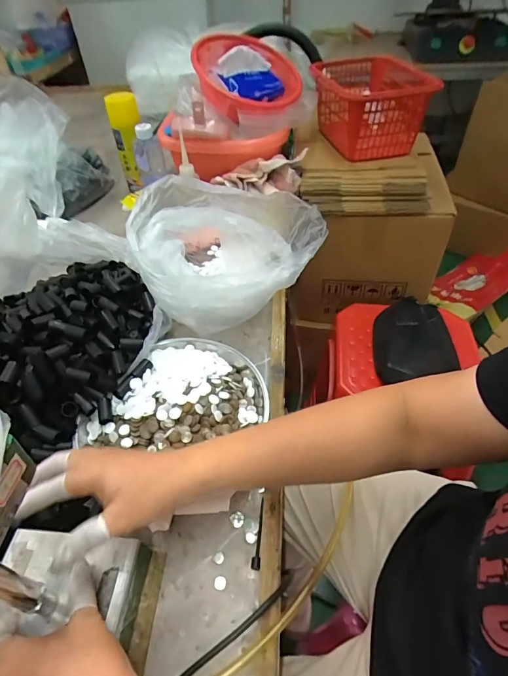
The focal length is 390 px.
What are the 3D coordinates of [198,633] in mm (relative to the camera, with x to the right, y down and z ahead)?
(-51, 269, 354)

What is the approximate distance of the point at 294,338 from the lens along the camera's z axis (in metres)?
1.07

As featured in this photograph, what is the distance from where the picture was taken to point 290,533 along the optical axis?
1.775 feet

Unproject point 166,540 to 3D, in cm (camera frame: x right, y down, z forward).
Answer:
(-9.1, 21.1, 40.8)

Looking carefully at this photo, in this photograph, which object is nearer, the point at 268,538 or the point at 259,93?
the point at 268,538

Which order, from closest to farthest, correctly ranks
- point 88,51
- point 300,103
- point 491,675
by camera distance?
point 491,675 < point 300,103 < point 88,51

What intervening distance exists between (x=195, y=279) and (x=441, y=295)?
4.011ft

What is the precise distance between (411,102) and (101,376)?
738 mm

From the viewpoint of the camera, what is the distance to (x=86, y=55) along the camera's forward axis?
202.8cm

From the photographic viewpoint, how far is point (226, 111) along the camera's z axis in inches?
30.05

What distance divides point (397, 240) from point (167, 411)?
0.63 meters

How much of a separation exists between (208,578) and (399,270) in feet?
2.46

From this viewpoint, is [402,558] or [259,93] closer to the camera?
[402,558]

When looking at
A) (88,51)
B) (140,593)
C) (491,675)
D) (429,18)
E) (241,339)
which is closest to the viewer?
(491,675)

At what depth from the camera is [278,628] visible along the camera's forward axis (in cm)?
33.1

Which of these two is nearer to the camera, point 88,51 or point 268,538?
point 268,538

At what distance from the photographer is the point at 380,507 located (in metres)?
0.48

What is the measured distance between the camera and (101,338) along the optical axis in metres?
0.52

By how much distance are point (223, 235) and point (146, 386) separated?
0.32 meters

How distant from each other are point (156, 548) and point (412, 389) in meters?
0.30

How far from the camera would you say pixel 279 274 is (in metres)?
0.57

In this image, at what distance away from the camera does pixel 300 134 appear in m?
0.85

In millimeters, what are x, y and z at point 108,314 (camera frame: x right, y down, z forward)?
(-193, -31, 519)
